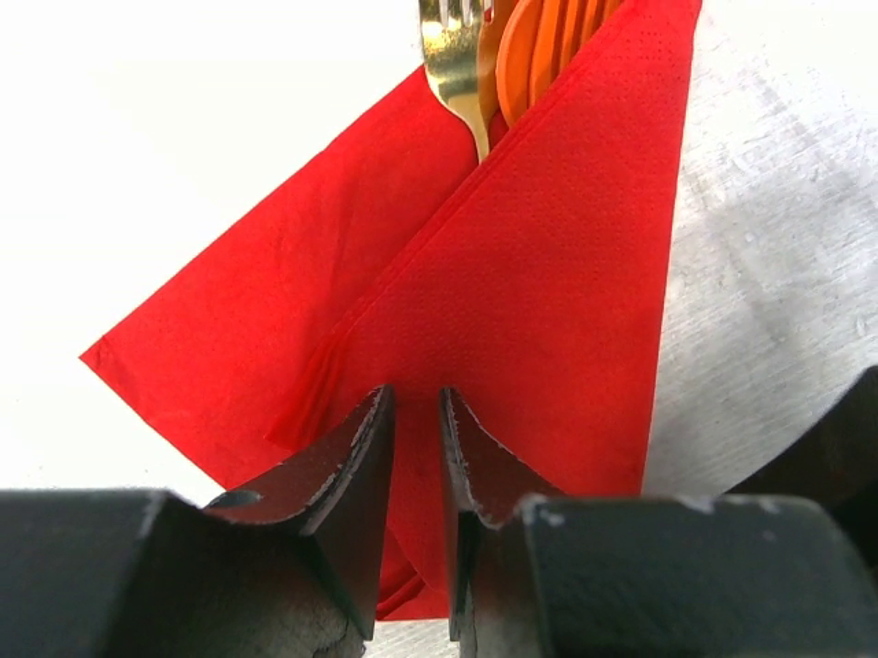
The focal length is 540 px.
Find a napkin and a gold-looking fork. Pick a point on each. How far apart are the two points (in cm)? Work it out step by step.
Napkin: pixel (413, 267), depth ≈ 13.9 cm
Gold-looking fork: pixel (461, 41), depth ≈ 13.7 cm
Difference across the image ≈ 5.9 cm
Depth difference = 13.9 - 13.7 = 0.2 cm
Straight-line distance = sqrt(difference across the image^2 + depth difference^2) = sqrt(5.9^2 + 0.2^2) = 5.9 cm
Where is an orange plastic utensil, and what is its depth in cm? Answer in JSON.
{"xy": [519, 37], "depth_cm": 12.9}
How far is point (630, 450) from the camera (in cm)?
15.5
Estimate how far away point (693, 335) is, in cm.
16.4
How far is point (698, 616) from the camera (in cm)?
3.0
